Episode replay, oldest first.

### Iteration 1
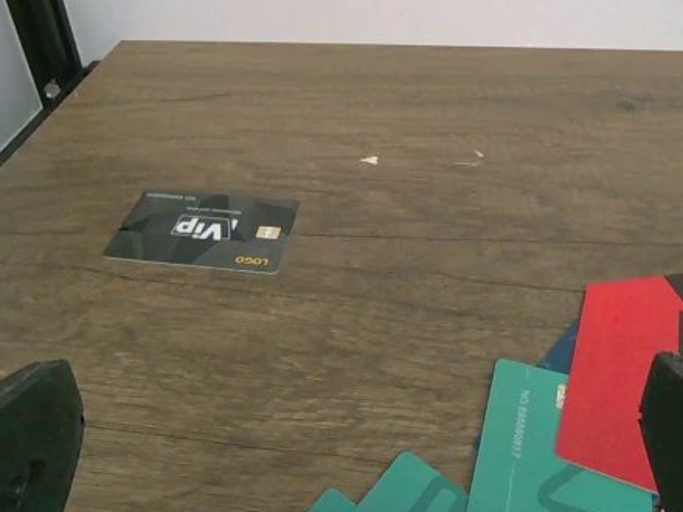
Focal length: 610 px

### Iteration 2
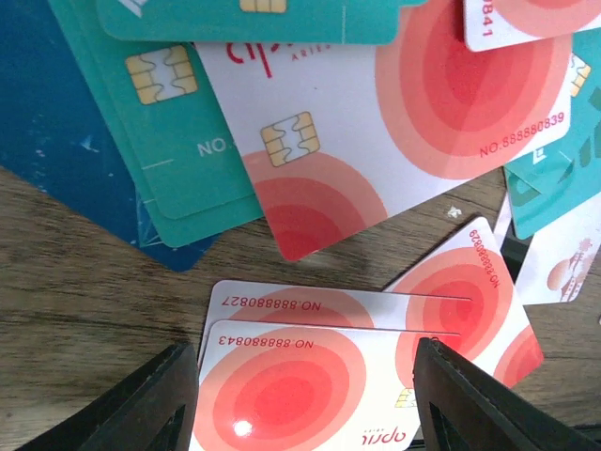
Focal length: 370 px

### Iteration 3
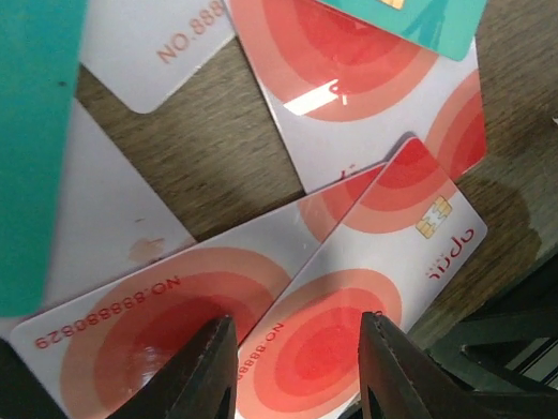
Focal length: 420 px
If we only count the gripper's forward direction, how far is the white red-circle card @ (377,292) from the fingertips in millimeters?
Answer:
23 mm
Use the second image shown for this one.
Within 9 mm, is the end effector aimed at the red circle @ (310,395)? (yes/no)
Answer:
no
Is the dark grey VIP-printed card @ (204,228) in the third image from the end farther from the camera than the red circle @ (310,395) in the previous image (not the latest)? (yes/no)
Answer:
yes
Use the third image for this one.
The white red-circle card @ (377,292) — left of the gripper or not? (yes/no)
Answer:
no
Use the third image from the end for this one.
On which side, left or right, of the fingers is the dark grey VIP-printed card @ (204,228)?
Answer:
left
